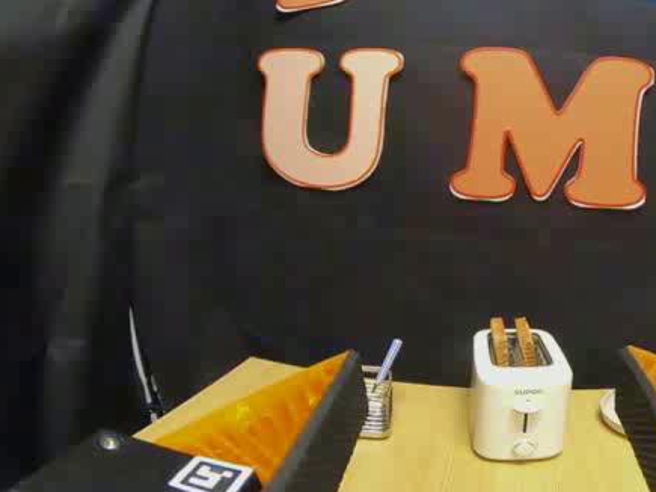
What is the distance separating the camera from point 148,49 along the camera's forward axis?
0.995 metres

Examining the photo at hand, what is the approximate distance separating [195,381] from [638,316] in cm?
90.9

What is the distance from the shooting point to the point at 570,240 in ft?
2.505

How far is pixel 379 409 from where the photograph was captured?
25.59 inches

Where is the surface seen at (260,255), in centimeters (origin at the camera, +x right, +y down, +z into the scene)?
(-13.4, 2.5, 97.1)

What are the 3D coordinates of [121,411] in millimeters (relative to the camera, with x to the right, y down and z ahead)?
(-513, 454, 1027)

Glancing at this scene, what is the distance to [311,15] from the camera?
2.863ft

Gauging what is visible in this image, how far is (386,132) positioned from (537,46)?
326 millimetres

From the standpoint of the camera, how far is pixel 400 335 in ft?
2.927

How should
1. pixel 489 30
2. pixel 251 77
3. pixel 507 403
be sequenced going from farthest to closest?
1. pixel 251 77
2. pixel 489 30
3. pixel 507 403

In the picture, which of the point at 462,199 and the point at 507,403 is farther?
the point at 462,199

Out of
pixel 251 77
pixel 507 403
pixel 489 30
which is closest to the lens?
pixel 507 403

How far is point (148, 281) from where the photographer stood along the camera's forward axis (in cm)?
102.3

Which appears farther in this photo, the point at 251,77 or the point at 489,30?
the point at 251,77

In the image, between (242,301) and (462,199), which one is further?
(242,301)

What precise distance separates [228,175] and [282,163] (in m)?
0.125

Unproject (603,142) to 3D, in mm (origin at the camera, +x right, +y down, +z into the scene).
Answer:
(459, -191, 718)

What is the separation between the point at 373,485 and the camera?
540 millimetres

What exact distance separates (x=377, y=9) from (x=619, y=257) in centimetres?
68.8

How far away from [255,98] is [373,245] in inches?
15.48

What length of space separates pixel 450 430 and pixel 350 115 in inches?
24.51

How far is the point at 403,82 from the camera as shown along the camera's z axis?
2.703ft

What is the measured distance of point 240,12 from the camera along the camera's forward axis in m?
0.921
